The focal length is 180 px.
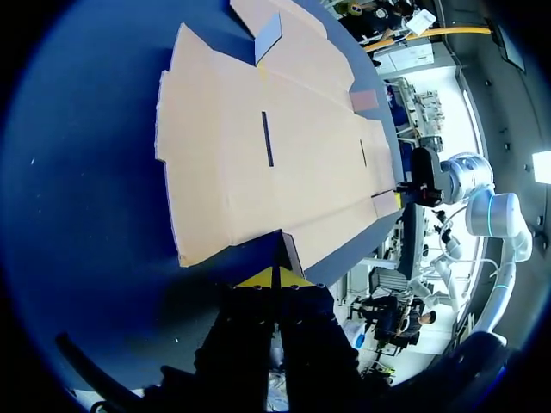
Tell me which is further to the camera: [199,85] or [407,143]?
[407,143]

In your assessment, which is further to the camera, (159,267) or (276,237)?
(276,237)

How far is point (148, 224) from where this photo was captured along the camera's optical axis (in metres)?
0.07

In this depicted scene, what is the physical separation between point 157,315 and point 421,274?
2094 millimetres

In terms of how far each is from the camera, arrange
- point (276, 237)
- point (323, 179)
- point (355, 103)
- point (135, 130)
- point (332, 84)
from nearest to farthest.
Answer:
1. point (135, 130)
2. point (276, 237)
3. point (323, 179)
4. point (332, 84)
5. point (355, 103)

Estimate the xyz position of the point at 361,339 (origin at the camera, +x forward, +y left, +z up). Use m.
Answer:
(1.676, -1.098, -1.803)

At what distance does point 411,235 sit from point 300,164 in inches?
51.03

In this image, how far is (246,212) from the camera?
113mm

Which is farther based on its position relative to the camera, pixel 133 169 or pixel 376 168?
pixel 376 168

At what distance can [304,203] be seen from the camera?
152mm

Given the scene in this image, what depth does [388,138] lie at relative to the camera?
1.409 ft

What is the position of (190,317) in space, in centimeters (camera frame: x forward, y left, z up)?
(8.4, 5.2, -7.0)

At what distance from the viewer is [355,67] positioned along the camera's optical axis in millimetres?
317

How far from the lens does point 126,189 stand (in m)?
0.07

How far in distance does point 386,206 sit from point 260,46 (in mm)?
280

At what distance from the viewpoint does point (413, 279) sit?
1304 millimetres

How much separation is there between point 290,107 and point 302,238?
115 millimetres

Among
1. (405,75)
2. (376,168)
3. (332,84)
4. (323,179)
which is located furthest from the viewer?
(405,75)

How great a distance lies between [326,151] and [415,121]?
15.173 ft

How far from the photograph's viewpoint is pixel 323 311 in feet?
0.22

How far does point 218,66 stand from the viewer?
9.7 cm

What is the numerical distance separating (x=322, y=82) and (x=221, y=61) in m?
0.14

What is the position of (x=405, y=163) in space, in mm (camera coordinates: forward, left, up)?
(3342, -2920, 886)
